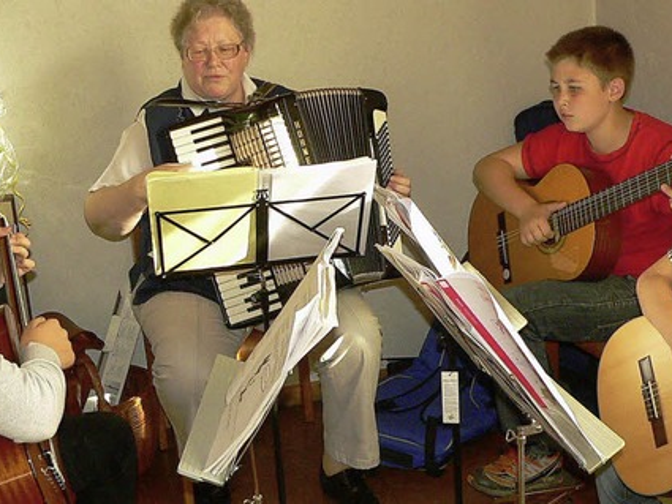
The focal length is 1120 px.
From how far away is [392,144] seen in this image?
3542 millimetres

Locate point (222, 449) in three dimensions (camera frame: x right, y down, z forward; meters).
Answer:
(-0.17, 0.30, 1.73)

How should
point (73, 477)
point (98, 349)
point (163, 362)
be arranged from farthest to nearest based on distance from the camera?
point (98, 349), point (163, 362), point (73, 477)

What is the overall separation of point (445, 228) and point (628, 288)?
3.23 ft

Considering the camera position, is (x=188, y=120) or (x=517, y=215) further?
(x=517, y=215)

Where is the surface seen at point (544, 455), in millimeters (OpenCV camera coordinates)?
(539, 527, 2893)

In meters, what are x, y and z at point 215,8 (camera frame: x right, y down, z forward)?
(-0.30, -0.60, 2.79)

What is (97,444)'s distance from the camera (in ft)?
7.36

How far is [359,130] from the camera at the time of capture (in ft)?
8.66

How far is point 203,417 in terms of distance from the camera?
2.09 metres

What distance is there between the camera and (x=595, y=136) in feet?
9.44

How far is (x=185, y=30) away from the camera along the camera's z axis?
280cm

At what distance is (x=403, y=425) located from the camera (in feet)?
9.66

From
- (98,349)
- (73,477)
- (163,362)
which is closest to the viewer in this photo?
(73,477)

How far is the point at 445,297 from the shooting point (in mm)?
1641

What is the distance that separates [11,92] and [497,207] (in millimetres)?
1445

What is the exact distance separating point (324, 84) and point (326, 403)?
1.14m

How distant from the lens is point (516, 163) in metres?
3.13

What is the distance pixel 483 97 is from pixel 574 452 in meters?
2.00

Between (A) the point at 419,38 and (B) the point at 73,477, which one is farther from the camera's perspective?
(A) the point at 419,38

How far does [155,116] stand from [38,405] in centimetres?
101

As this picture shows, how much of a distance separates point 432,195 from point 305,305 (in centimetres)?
201
